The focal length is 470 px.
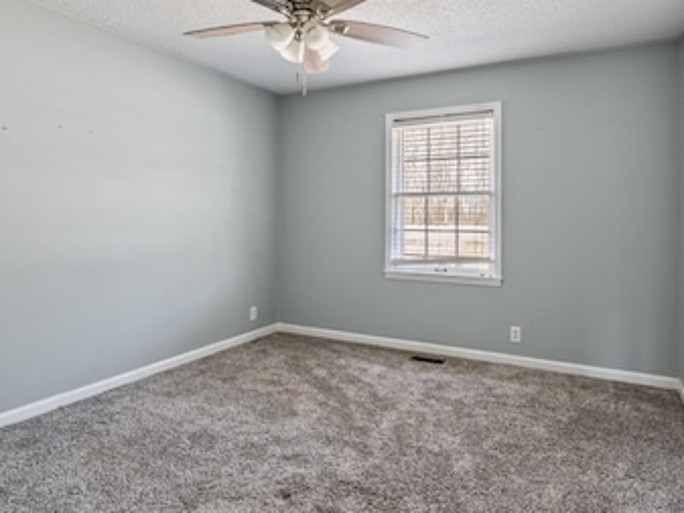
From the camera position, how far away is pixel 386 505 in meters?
2.11

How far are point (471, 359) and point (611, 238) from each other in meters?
1.48

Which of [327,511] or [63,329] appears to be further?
[63,329]

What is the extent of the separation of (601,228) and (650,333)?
2.67ft

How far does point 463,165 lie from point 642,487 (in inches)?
103

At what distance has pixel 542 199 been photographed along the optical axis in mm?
3559

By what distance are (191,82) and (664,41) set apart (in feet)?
11.9

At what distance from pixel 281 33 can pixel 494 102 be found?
2.20m

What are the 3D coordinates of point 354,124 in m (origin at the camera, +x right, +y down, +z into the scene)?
(0.14, -1.28, 4.37)

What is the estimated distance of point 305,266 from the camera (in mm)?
4780

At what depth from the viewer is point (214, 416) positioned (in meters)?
3.07

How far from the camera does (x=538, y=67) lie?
3463 mm

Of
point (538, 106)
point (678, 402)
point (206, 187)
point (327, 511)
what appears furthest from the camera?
point (206, 187)

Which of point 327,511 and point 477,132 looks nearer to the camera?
point 327,511

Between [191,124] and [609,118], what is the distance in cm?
331

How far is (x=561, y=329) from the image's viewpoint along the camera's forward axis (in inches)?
140

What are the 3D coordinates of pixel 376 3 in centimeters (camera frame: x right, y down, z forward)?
(22, -152, 263)

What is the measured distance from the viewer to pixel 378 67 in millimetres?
3771

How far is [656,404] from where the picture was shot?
2.92 metres

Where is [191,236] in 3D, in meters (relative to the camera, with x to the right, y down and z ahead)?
(-1.21, -0.21, 4.08)

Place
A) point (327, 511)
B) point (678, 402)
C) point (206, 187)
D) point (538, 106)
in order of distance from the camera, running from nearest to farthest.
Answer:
point (327, 511) → point (678, 402) → point (538, 106) → point (206, 187)

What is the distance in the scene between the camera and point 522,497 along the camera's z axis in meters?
2.10

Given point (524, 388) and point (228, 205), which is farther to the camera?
point (228, 205)
